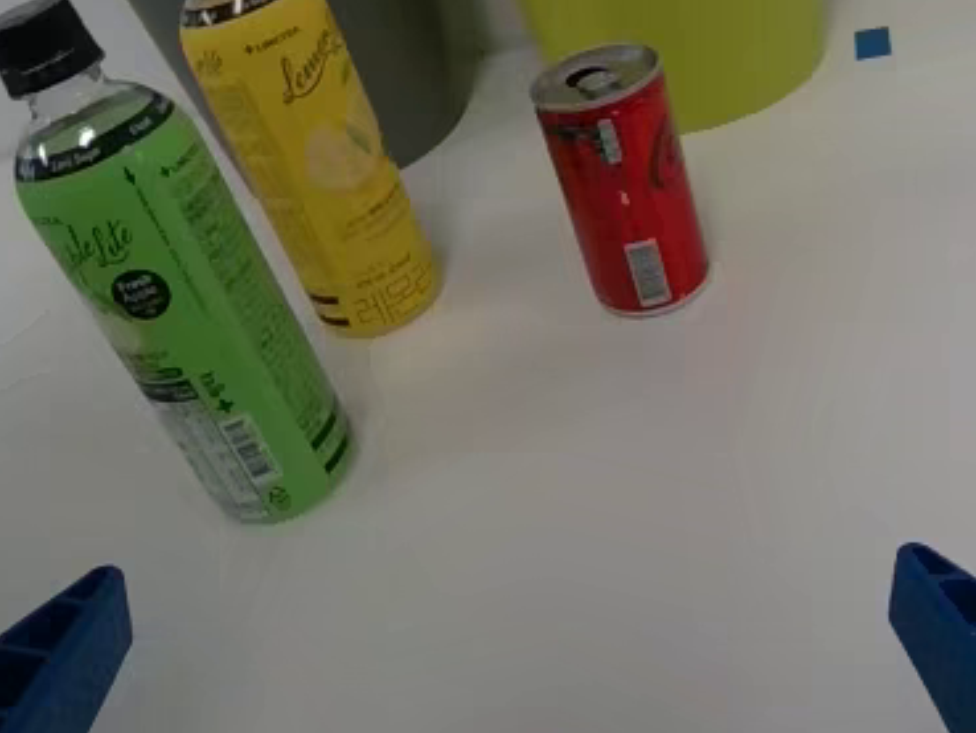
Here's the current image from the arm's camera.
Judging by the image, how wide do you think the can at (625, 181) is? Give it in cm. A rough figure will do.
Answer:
Approximately 5cm.
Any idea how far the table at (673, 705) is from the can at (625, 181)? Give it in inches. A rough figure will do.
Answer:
Approximately 8in.
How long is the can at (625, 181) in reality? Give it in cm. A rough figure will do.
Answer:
Approximately 11cm.
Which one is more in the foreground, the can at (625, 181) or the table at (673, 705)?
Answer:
The table.
